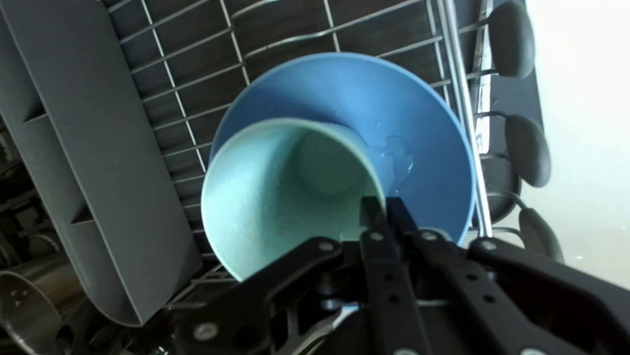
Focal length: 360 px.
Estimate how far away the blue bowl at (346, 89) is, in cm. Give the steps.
Actual size: about 14.3 cm
Edge pixels: (243, 91), (472, 168)
Size in pixels = sqrt((472 - 243)^2 + (168 - 91)^2) = 242 px
Distance = focal length * actual size / size in pixels = 360 * 14.3 / 242 = 21.3 cm
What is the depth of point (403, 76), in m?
0.200
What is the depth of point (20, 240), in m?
0.658
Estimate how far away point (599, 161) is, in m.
0.288
